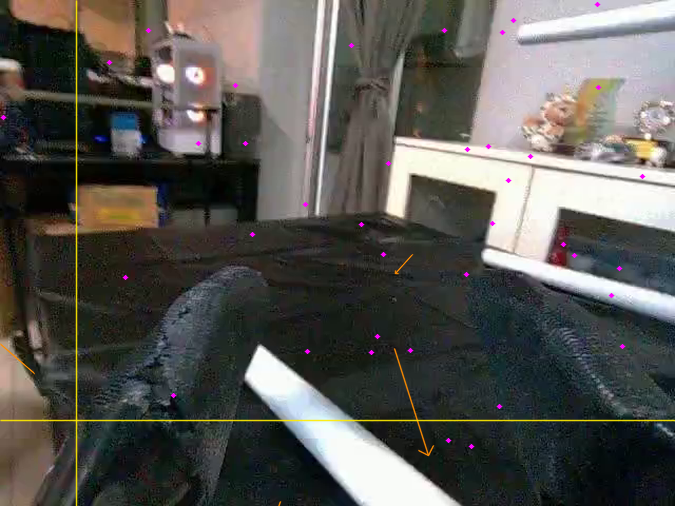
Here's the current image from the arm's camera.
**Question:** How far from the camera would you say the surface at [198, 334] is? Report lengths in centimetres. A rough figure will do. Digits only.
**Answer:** 7

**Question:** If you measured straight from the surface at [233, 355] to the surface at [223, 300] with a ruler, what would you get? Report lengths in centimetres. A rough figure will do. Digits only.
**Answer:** 1

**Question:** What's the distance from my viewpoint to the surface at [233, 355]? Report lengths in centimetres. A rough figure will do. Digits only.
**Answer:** 8

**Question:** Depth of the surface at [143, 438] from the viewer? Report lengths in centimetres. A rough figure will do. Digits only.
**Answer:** 6

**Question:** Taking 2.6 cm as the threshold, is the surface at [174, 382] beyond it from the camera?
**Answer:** Yes

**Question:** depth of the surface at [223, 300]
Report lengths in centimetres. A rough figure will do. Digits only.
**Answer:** 8

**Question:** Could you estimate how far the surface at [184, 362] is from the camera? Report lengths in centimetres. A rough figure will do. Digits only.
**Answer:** 7

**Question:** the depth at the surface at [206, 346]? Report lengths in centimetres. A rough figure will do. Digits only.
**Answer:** 7

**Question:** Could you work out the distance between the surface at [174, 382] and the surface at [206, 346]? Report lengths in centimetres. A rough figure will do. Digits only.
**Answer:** 1

